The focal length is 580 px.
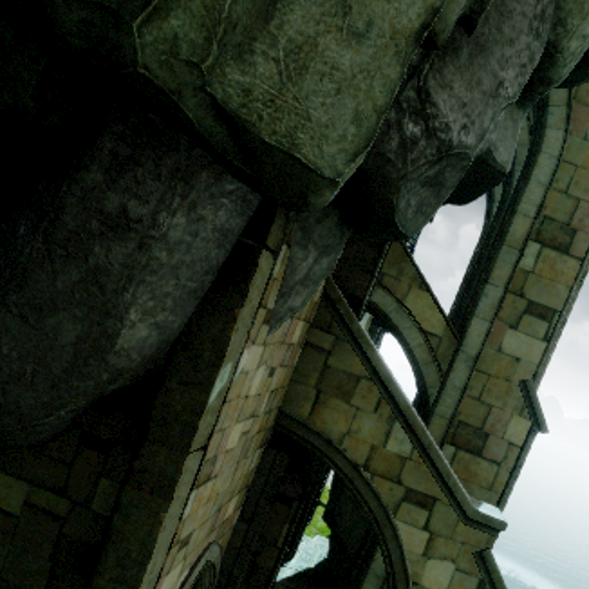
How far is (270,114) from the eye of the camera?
519 cm

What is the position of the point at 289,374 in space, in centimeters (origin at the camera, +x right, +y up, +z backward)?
(-6, -145, -1019)

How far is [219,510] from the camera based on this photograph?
863 centimetres

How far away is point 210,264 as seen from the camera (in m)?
6.42

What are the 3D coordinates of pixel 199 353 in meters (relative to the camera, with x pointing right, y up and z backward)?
(-1.01, -0.68, -6.50)

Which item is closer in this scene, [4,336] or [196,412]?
[4,336]

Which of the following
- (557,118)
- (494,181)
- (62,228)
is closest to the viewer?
(62,228)

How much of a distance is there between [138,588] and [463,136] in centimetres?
641

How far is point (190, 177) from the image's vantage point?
5755mm

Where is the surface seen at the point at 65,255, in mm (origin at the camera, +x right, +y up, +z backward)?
(-2057, 288, -5831)

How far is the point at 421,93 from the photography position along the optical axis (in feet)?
21.6

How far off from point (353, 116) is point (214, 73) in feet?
4.01

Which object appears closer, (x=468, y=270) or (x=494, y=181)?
(x=494, y=181)

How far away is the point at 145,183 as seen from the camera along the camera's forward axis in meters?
5.67

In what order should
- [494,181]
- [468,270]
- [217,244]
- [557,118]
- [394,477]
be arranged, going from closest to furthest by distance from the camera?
[217,244] < [494,181] < [394,477] < [557,118] < [468,270]

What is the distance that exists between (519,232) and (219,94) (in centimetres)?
1067

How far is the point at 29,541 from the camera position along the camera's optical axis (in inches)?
267

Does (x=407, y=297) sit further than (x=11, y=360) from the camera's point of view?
Yes

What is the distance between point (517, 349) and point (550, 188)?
3.87 m

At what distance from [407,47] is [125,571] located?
611cm

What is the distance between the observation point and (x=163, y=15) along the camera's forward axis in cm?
473

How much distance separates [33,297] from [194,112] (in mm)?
2349

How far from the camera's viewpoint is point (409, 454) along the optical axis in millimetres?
9828
